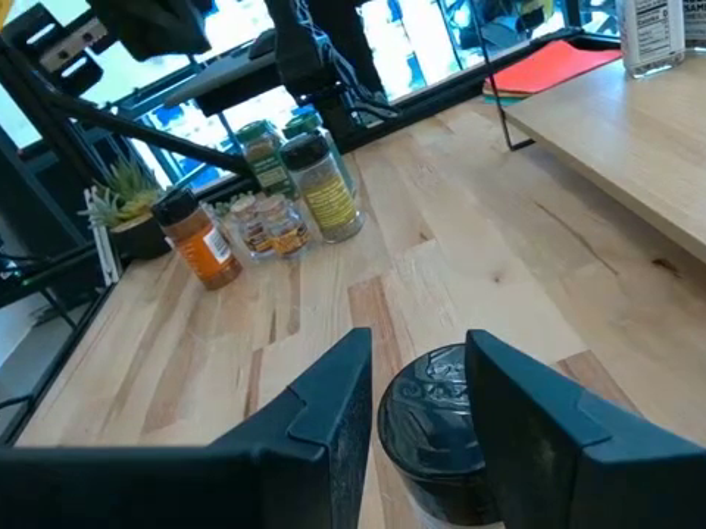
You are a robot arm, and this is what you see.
**Estimate depth: point (546, 304).**
29.4 centimeters

**Estimate depth: the black-lidded jar at (433, 426).**
11.6 centimeters

**Estimate depth: point (193, 432).**
33.5 centimeters

